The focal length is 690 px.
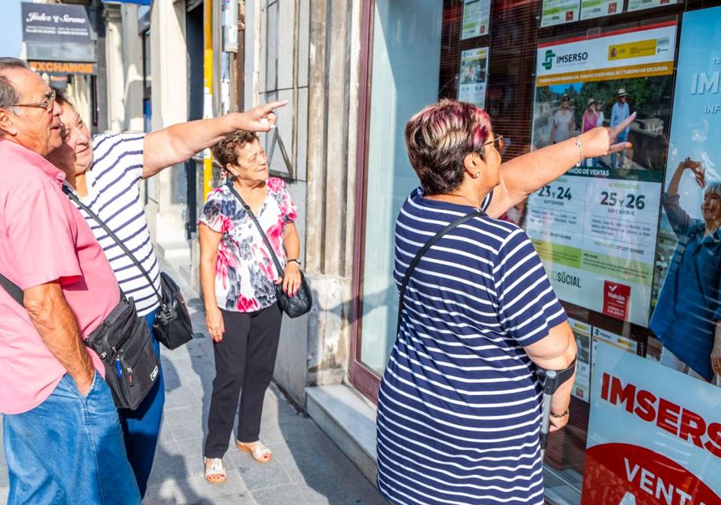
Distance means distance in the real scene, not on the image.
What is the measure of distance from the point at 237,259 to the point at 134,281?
0.91m

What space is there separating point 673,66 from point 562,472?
1733mm

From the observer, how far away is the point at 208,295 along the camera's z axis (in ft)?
11.8

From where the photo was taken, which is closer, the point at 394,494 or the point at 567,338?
the point at 567,338

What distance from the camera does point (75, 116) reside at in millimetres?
2621

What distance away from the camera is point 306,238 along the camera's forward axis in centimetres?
487

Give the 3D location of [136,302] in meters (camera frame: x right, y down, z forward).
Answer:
(-0.91, 0.20, 2.79)

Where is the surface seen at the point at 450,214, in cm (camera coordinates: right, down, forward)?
(26, -11, 195)

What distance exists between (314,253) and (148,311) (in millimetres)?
2079

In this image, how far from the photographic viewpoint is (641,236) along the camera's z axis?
2.58 metres

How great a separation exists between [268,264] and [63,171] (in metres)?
1.36

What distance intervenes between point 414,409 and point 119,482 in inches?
42.8

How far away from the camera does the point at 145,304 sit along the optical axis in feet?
9.27

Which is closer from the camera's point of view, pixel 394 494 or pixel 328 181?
pixel 394 494

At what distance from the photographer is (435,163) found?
1.97 m

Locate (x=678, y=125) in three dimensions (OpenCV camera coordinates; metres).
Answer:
(1.11, -0.44, 2.40)

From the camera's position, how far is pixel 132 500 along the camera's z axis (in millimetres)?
2455

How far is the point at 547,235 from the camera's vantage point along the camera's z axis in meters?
3.06

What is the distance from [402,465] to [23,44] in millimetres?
17268

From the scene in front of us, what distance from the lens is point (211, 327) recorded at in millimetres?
3672

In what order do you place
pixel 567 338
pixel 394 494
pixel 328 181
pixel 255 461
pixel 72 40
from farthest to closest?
pixel 72 40 > pixel 328 181 > pixel 255 461 > pixel 394 494 > pixel 567 338

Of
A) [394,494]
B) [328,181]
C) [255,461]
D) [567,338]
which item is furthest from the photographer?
[328,181]
